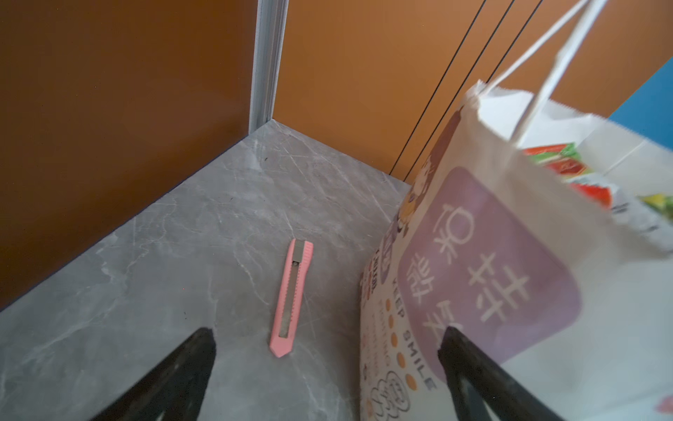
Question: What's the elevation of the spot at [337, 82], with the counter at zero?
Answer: Approx. 13.5 cm.

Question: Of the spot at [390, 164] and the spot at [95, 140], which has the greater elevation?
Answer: The spot at [95, 140].

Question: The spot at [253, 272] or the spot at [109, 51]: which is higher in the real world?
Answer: The spot at [109, 51].

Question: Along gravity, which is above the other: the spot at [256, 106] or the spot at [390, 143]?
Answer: The spot at [390, 143].

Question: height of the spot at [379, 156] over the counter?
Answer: Approx. 3.0 cm.

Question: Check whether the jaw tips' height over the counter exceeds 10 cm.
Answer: Yes.

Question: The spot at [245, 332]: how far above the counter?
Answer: Approx. 0.0 cm.

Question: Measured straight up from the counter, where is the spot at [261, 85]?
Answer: Approx. 7.6 cm.

